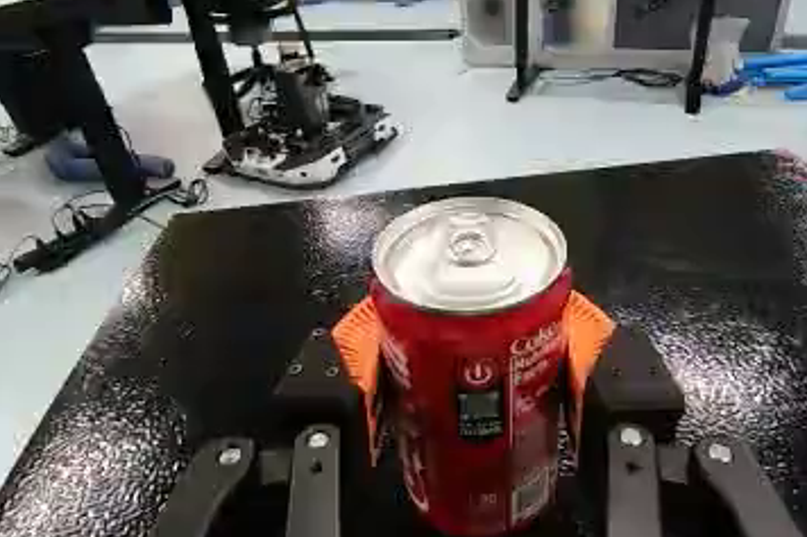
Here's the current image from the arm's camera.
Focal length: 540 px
the red can at (472,273) measured width (metres)	0.047
the red can at (472,273) tip-to-tip length (metres)	0.110
sensor-to-red can at (472,273) distance (metres)	0.145
